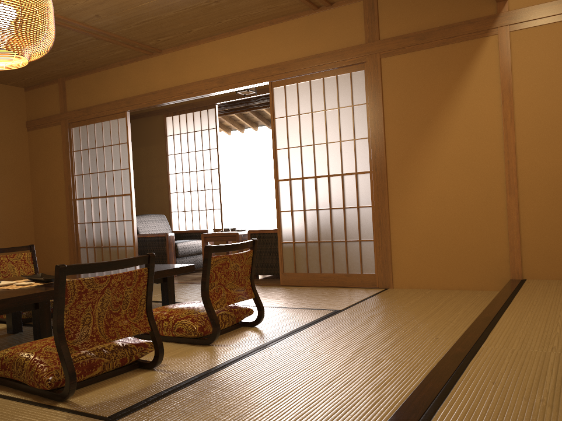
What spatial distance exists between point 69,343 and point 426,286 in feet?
9.68

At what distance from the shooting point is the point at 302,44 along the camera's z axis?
186 inches

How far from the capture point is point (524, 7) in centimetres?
377

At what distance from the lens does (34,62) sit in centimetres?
576

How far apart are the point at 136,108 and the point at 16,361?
4022mm

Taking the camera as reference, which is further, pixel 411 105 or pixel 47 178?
pixel 47 178

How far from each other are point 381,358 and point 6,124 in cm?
600

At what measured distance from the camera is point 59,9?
4384 mm

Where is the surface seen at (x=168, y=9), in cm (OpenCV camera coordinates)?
(-97, -173, 449)

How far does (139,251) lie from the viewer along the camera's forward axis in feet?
20.8

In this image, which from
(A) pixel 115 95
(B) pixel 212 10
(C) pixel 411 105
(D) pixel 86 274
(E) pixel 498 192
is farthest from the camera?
(A) pixel 115 95

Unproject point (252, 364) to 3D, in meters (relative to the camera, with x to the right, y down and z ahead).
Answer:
(-0.13, 0.72, 2.40)

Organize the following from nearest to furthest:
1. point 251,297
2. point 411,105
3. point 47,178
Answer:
1. point 251,297
2. point 411,105
3. point 47,178

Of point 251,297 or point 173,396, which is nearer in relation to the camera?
point 173,396

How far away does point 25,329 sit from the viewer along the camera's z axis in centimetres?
355

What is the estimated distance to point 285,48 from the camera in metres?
4.82

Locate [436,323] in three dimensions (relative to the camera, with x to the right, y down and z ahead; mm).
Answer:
(905, 658, 2993)

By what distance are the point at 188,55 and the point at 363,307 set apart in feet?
10.8

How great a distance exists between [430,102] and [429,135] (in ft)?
0.85

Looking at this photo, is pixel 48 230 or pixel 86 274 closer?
pixel 86 274

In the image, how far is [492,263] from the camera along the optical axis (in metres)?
3.94

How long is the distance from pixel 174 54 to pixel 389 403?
4.61m

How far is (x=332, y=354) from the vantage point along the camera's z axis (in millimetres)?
2485
